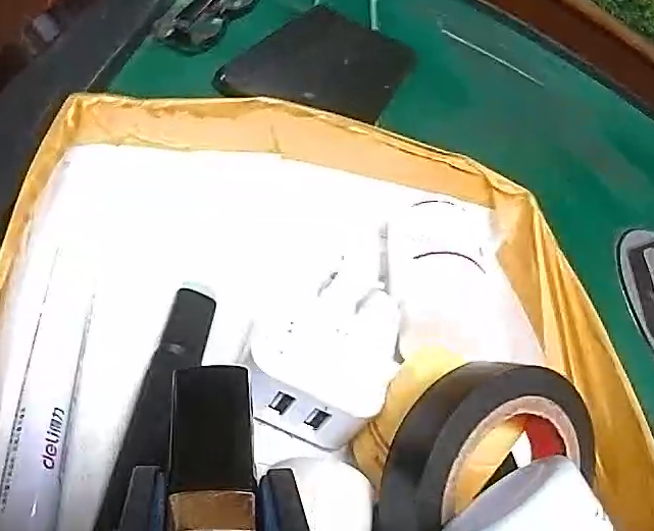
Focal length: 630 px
white USB charger visible?
Yes

Where in the image do you see a yellow-rimmed white tray, and how far from the camera (in m)?
<555, 273>, 0.225 m

